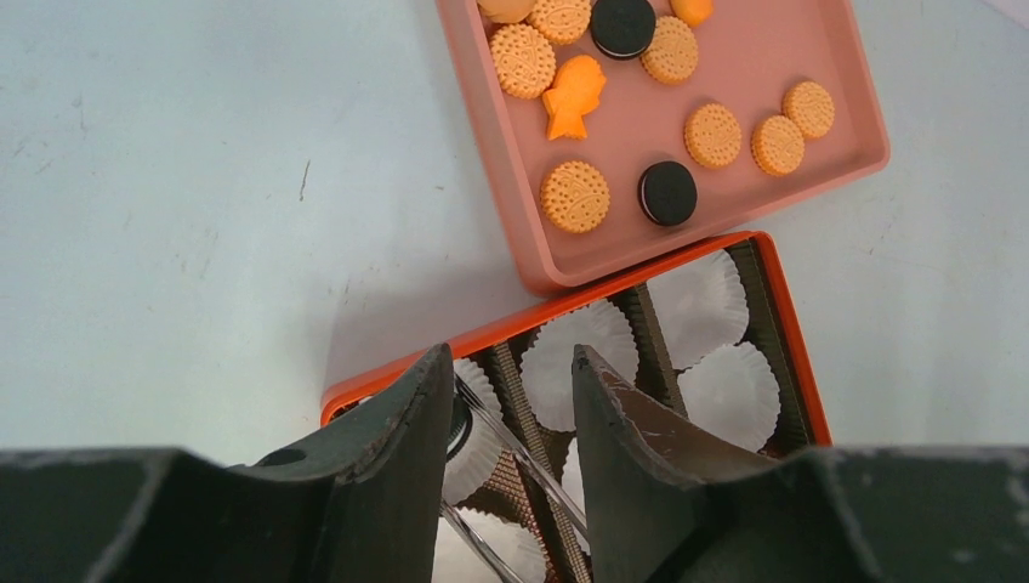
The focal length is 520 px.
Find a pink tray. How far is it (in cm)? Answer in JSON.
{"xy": [777, 43], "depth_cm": 42.9}
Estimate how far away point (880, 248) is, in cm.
49.2
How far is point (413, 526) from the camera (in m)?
0.088
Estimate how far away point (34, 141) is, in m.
0.272
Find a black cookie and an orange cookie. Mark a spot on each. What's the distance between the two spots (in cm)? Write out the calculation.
Black cookie: at (666, 181), depth: about 37.3 cm
Orange cookie: at (576, 194), depth: about 34.8 cm
Difference across the image: about 6.9 cm
Depth difference = 37.3 - 34.8 = 2.5 cm
Straight-line distance = sqrt(difference across the image^2 + depth difference^2) = sqrt(6.9^2 + 2.5^2) = 7.3 cm
